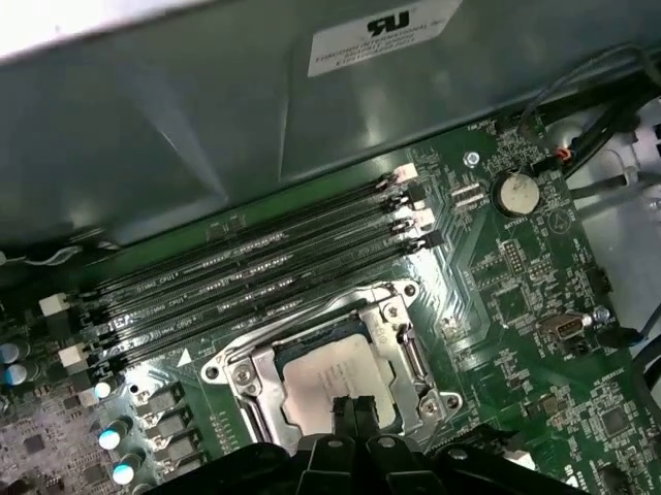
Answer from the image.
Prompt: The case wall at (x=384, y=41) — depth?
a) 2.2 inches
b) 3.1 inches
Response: b) 3.1 inches

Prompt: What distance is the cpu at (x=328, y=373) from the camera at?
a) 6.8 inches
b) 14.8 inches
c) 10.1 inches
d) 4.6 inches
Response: a) 6.8 inches

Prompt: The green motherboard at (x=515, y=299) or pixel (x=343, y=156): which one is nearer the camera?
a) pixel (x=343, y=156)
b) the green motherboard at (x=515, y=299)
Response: a) pixel (x=343, y=156)

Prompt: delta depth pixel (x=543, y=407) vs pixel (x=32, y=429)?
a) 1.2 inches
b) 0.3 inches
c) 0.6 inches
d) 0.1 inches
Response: a) 1.2 inches

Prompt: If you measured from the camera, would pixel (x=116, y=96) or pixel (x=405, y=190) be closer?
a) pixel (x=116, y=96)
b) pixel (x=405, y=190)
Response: a) pixel (x=116, y=96)

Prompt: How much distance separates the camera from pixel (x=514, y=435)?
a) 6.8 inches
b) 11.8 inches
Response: a) 6.8 inches

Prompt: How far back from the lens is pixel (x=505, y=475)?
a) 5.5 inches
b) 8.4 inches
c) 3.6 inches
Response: c) 3.6 inches

